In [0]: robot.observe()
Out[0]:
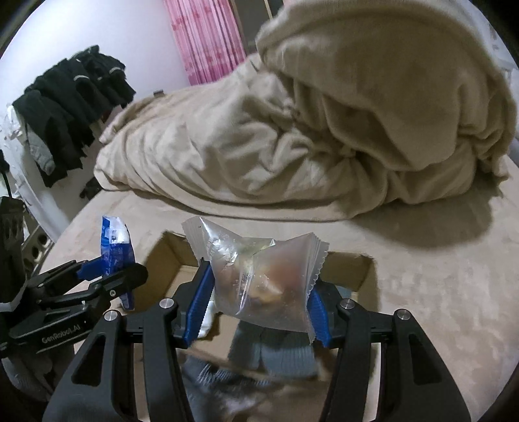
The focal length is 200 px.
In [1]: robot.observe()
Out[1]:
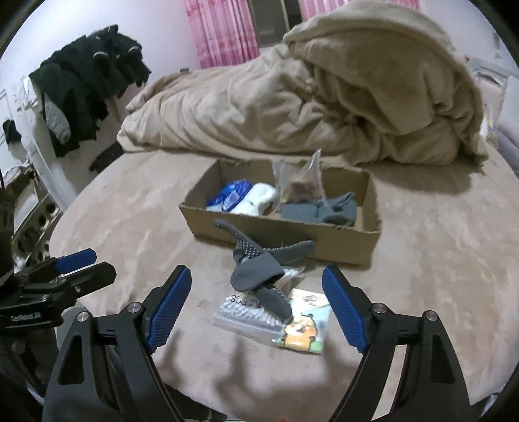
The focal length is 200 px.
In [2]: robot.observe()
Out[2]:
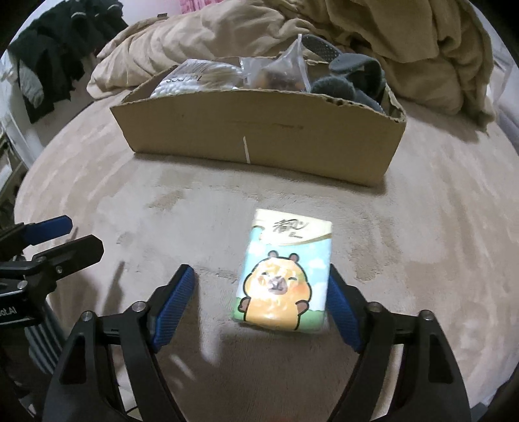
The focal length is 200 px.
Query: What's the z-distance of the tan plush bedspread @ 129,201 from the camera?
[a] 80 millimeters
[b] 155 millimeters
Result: [b] 155 millimeters
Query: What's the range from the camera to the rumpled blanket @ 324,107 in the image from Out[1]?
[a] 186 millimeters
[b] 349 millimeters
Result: [b] 349 millimeters
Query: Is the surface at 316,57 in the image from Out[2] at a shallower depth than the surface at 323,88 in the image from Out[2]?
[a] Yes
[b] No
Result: [b] No
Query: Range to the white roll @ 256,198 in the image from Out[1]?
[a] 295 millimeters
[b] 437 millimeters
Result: [a] 295 millimeters
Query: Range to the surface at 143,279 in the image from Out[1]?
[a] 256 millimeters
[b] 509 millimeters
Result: [a] 256 millimeters
